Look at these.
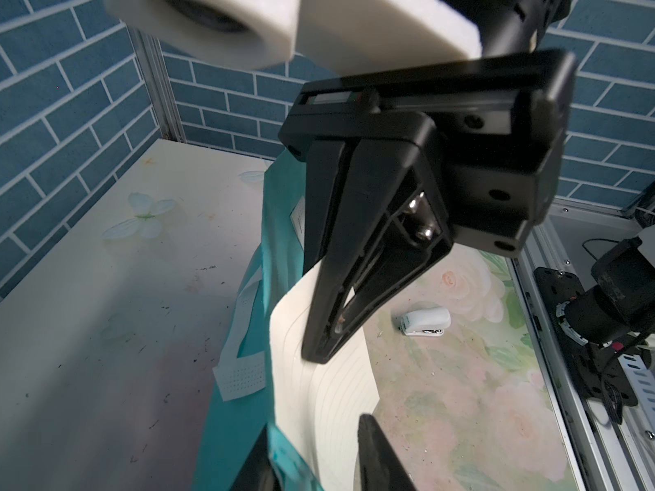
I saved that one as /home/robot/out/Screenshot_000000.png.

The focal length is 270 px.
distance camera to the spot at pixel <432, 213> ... 104 mm
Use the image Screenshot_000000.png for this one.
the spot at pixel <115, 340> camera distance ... 319 mm
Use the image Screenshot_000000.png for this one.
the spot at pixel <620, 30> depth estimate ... 445 mm
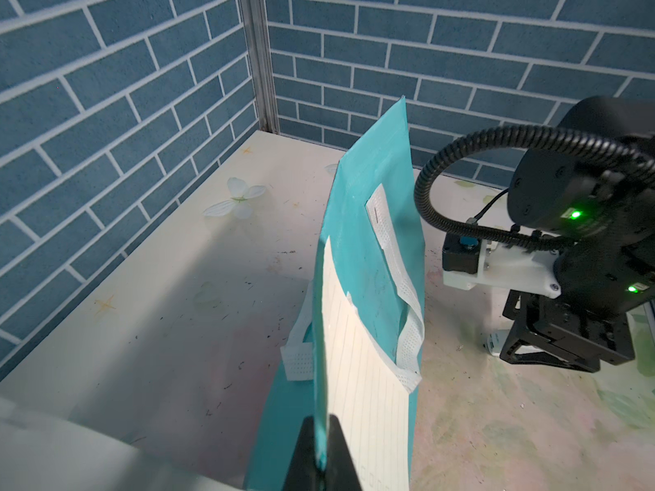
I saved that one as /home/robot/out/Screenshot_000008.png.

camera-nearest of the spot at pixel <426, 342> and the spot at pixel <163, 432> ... the spot at pixel <163, 432>
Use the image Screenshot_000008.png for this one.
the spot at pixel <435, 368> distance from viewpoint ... 317 mm
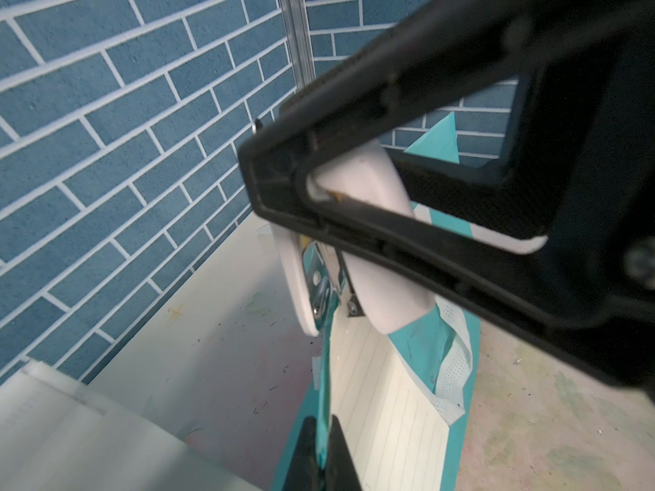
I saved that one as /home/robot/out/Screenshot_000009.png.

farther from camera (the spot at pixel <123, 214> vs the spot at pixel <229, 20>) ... the spot at pixel <229, 20>
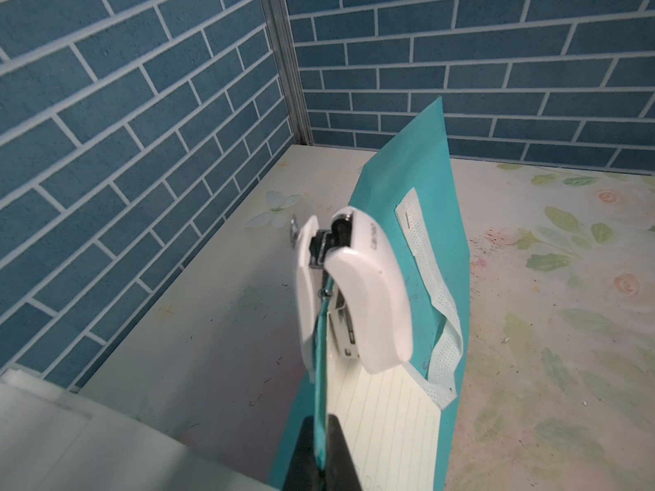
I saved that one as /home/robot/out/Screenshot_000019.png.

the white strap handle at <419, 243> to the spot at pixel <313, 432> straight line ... 151 mm
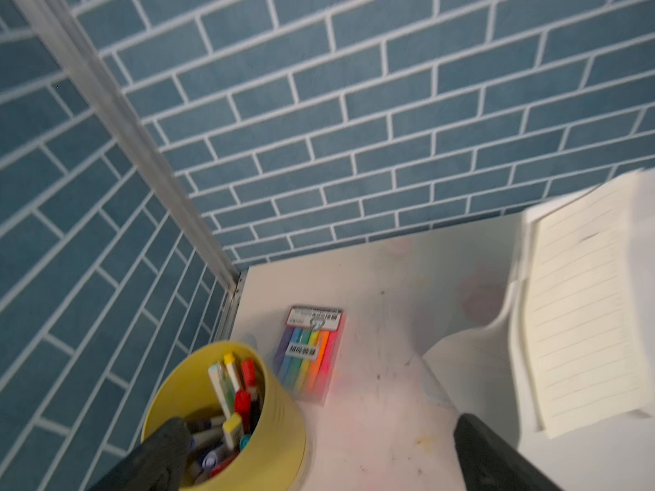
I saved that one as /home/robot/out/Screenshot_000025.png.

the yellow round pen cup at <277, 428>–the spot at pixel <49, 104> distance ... 442 mm
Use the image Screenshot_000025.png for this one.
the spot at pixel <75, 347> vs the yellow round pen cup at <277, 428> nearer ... the yellow round pen cup at <277, 428>
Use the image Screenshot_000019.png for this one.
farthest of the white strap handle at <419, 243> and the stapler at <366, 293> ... the white strap handle
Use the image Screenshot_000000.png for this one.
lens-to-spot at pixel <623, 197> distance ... 626 mm
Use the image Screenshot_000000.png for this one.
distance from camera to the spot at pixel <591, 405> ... 348 mm
